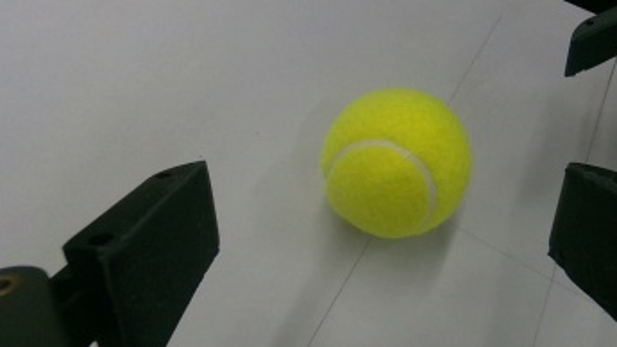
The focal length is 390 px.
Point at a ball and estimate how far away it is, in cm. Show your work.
Pixel: (396, 163)
Opposite edges: (362, 230), (429, 95)
Apparent size = √((429 - 362)² + (230 - 95)²) = 151 px
Physical size ≈ 6.2 cm
Depth = focal length · physical size / apparent size = 390 · 6.2 / 151 = 16.0 cm
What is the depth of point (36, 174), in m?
0.18
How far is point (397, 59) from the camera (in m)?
0.26
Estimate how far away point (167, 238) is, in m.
0.08
